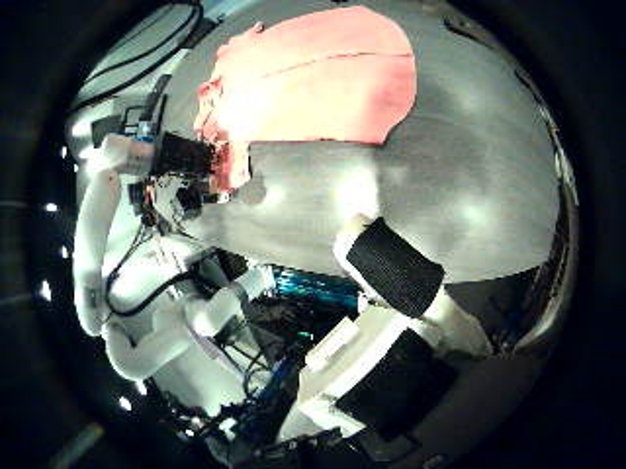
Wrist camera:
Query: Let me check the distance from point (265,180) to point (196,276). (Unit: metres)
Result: 1.635 meters
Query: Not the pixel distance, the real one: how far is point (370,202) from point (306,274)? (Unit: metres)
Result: 0.328 meters
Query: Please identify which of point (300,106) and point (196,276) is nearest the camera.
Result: Point (300,106)
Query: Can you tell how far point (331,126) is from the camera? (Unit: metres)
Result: 0.229 meters
